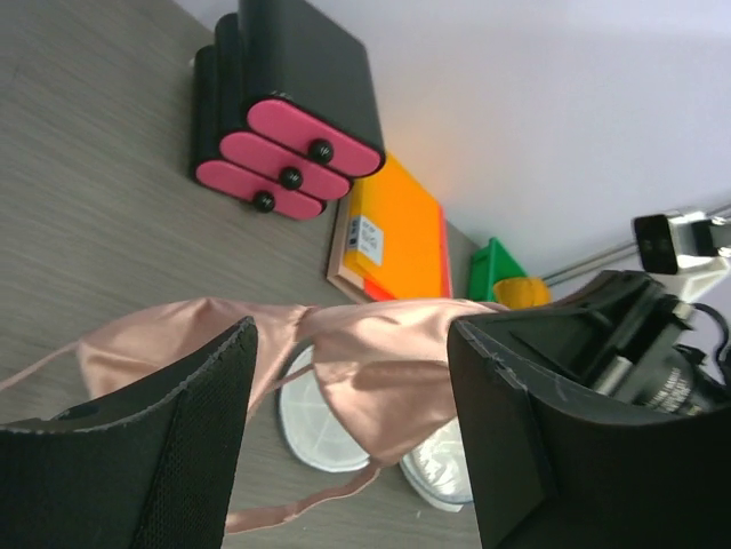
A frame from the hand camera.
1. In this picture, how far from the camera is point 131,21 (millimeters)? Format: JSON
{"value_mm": 582}
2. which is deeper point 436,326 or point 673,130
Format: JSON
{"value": "point 673,130"}
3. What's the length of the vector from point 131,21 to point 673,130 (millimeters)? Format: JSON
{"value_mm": 879}
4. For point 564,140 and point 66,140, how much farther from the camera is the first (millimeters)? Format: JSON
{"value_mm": 356}
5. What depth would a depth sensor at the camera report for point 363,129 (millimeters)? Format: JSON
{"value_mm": 530}
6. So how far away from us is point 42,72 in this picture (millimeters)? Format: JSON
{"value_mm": 472}
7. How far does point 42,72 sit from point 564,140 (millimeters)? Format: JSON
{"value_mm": 789}
